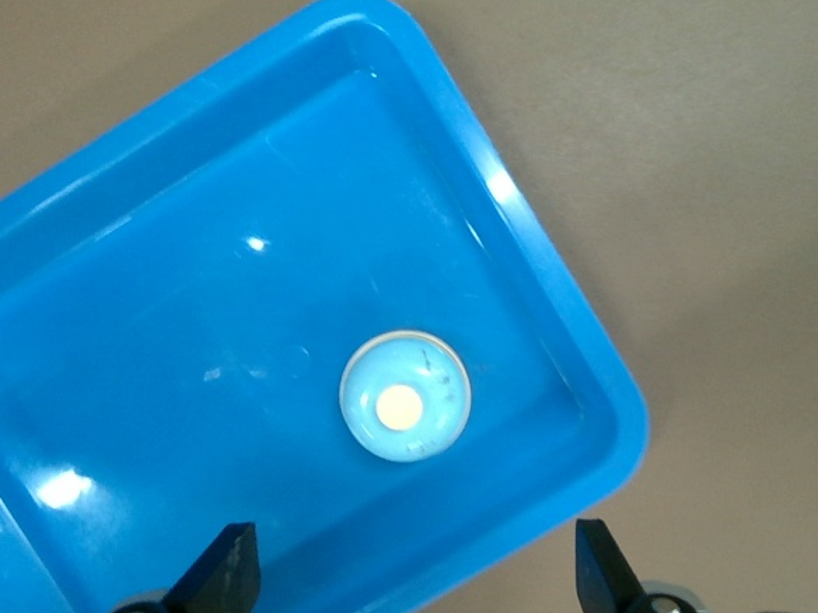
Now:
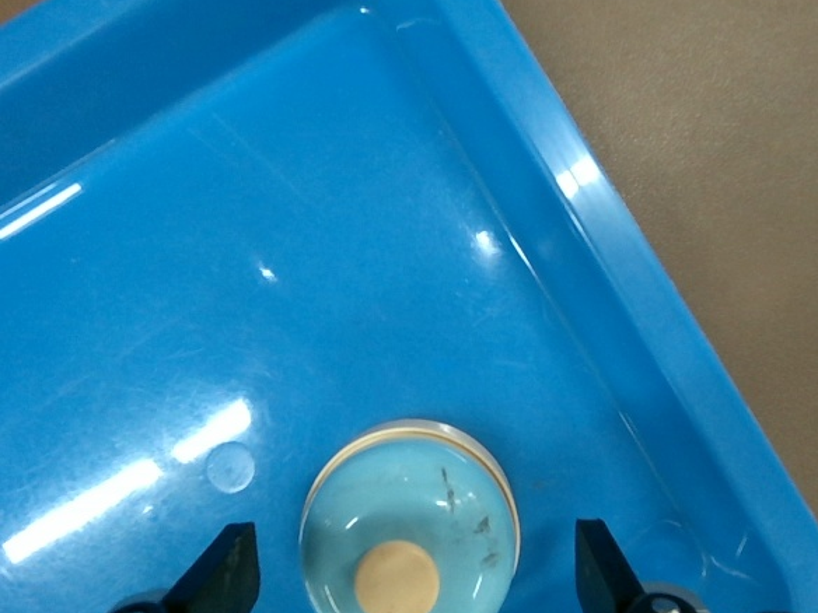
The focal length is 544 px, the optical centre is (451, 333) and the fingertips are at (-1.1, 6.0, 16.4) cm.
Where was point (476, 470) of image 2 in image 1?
[442, 353]
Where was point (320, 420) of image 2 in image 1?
[350, 327]
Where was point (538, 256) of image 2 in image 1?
[481, 229]
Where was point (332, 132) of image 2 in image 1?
[351, 151]
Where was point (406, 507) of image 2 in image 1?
[403, 369]
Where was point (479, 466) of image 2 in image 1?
[444, 351]
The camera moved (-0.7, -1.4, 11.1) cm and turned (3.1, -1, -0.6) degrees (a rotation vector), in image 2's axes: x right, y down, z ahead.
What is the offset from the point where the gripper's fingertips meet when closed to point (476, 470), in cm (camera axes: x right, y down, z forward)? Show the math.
Match in image 1: (442, 353)
Lens distortion: small
Corrected for the turn = (442, 353) rotated by (-3.1, 1, 0.6) degrees = (451, 383)
Parallax in y = 383 - 470 = -87 px
Pixels from centre = 383 - 333 = 50 px
Depth = (focal length × move down - pixels from centre × move ahead) / parallax = (544 × (-1.4) - 50 × 11.1) / (-87) = (-761.6 - 555) / (-87) = -1316.6 / (-87) = 15.1 cm
Right of the camera = (x - centre x) × depth / focal length = (476 - 451) × 15.1 / 544 = 0.7 cm
Down from the camera = (y - centre y) × depth / focal length = (470 - 333) × 15.1 / 544 = 3.8 cm
Offset = (right, down, depth) - fingertips = (0.7, 3.8, 15.1) - (-1.1, 6.0, 16.4) = (1.8, -2.2, -1.3) cm
Would the fingertips close on that exact spot? no
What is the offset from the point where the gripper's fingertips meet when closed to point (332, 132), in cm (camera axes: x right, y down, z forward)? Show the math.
Match in image 1: (351, 151)
Lens distortion: small
Corrected for the turn = (351, 151) rotated by (-3.1, 1, 0.6) degrees = (364, 183)
Parallax in y = 183 - 132 = 51 px
Pixels from centre = 183 - 333 = -150 px
Depth = (focal length × move down - pixels from centre × move ahead) / parallax = (544 × (-1.4) - (-150) × 11.1) / 51 = (-761.6 - (-1665)) / 51 = 903.4 / 51 = 17.7 cm
Right of the camera = (x - centre x) × depth / focal length = (332 - 451) × 17.7 / 544 = -3.9 cm
Down from the camera = (y - centre y) × depth / focal length = (132 - 333) × 17.7 / 544 = -6.5 cm
Offset = (right, down, depth) - fingertips = (-3.9, -6.5, 17.7) - (-1.1, 6.0, 16.4) = (-2.8, -12.5, 1.3) cm
Would the fingertips close on that exact spot? no
